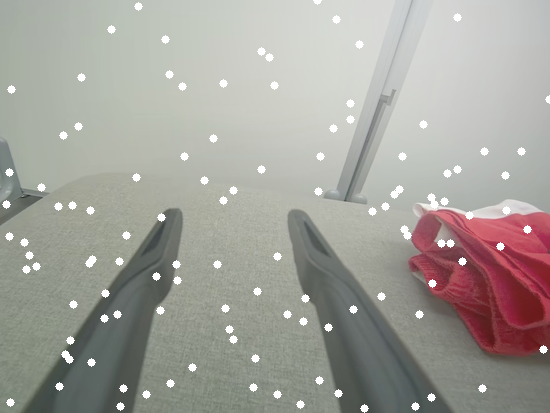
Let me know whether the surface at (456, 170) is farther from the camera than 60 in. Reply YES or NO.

NO

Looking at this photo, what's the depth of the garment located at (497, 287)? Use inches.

8.8

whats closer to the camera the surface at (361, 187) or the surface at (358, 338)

surface at (358, 338)

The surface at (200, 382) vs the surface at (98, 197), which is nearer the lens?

surface at (200, 382)

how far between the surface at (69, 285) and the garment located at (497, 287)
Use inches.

13.5

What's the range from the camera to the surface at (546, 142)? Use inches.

27.8

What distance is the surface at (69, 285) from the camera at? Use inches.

9.0

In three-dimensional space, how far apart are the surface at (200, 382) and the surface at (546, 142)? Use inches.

35.6

